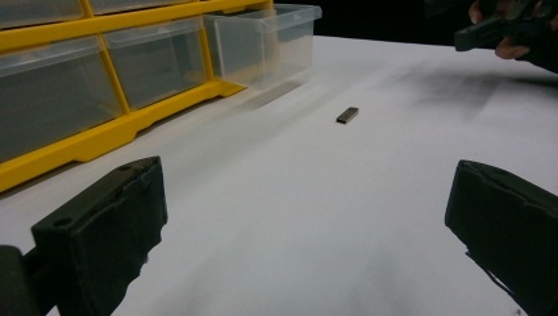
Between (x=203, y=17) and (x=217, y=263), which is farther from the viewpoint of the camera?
(x=203, y=17)

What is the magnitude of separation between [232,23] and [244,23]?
0.061ft

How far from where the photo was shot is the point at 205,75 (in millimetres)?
371

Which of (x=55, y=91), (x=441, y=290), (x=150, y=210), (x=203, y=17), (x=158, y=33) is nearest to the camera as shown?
(x=150, y=210)

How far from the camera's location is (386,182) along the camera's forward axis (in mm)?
223

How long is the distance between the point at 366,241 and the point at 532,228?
116 millimetres

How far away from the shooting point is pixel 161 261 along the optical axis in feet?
0.564

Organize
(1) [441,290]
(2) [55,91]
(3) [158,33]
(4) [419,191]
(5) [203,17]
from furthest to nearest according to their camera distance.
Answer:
(5) [203,17]
(3) [158,33]
(2) [55,91]
(4) [419,191]
(1) [441,290]

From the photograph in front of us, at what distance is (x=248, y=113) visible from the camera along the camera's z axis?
34.6 cm

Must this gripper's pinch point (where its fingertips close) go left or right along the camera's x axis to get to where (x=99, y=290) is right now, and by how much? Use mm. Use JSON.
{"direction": "left", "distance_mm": 49}

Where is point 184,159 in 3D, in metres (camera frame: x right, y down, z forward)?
(-0.087, 0.002, 0.266)

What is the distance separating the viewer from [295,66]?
15.00 inches

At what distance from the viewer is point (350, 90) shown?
393 millimetres

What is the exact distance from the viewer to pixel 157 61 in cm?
31.2

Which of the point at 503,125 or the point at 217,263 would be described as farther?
the point at 503,125

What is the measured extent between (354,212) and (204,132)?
0.188 meters

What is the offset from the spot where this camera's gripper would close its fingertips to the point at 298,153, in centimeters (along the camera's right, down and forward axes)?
(0.8, -1.1, 15.3)

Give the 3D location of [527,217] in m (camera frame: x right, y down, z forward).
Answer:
(0.058, 0.014, 0.066)

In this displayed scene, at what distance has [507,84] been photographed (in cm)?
37.6

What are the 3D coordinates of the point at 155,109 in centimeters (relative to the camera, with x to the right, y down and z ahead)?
(-13.6, -5.3, 31.7)

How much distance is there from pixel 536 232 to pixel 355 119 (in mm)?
262

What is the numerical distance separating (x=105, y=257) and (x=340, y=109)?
309 millimetres

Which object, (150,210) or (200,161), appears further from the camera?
(200,161)

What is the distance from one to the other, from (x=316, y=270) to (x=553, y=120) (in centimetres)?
30.9

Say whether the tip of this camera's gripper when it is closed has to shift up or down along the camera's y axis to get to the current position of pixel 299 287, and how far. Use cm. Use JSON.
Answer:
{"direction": "down", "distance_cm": 6.3}

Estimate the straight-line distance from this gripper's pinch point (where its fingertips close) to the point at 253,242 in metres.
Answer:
0.087

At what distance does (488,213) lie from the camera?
76 millimetres
